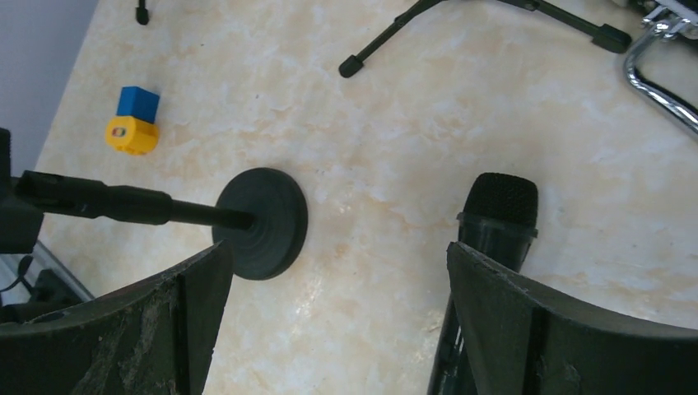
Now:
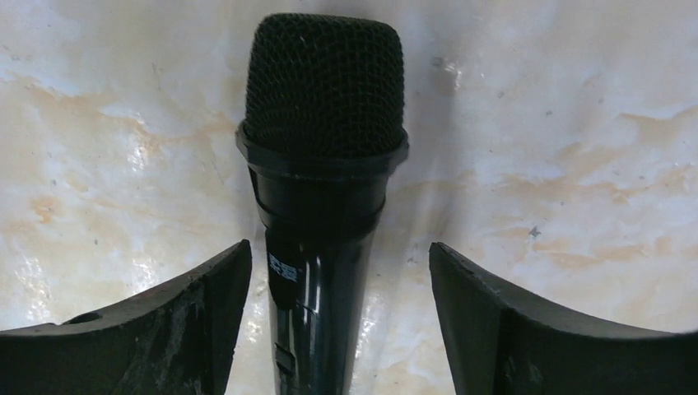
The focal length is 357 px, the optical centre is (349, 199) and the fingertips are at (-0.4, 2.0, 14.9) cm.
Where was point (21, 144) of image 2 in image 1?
[349, 218]
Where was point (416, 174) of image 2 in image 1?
[549, 269]
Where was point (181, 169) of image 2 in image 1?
[414, 241]
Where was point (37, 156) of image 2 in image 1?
[352, 225]
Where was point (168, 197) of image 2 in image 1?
[402, 255]
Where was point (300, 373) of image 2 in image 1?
[453, 362]
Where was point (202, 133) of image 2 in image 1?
[431, 226]
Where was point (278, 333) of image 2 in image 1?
[447, 332]
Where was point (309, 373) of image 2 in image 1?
[459, 362]
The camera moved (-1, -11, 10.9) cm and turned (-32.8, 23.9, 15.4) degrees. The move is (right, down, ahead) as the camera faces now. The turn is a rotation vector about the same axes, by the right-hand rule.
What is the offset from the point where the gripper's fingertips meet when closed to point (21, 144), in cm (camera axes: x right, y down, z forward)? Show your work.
In image 1: (349, 218)
Lens distortion: small
Corrected for the turn = (349, 218) rotated by (32.8, -23.9, -15.4) degrees = (148, 8)
Shift in y = 8 - 144 = -136 px
Pixels from centre = 8 - 199 = -191 px
Depth = (focal length * move down - pixels from centre * move ahead) / shift = (357 * (-11) - (-191) * 10.9) / (-136) = (-3927 - (-2081.9)) / (-136) = -1845.1 / (-136) = 13.6 cm
Right of the camera: about -12.7 cm
Down from the camera: about -2.1 cm
Offset = (right, down, depth) - fingertips = (-12.7, -2.1, 13.6) - (-0.4, 2.0, 14.9) = (-12.3, -4.1, -1.3) cm
Between the fingers? no
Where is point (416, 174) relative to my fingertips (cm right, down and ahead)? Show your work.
In image 1: (549, 269)
Lens distortion: small
Corrected for the turn = (549, 269) rotated by (32.8, -23.9, -15.4) degrees = (372, 25)
Shift in y = 25 - 174 = -149 px
Pixels from centre = 25 - 199 = -174 px
Depth = (focal length * move down - pixels from centre * move ahead) / shift = (357 * (-11) - (-174) * 10.9) / (-149) = (-3927 - (-1896.6)) / (-149) = -2030.4 / (-149) = 13.6 cm
Right of the camera = (x - centre x) * depth / focal length = (416 - 349) * 13.6 / 357 = 2.6 cm
Down from the camera = (y - centre y) * depth / focal length = (174 - 199) * 13.6 / 357 = -1.0 cm
Offset = (right, down, depth) - fingertips = (2.6, -1.0, 13.6) - (-0.4, 2.0, 14.9) = (3.0, -3.0, -1.3) cm
Between the fingers? no
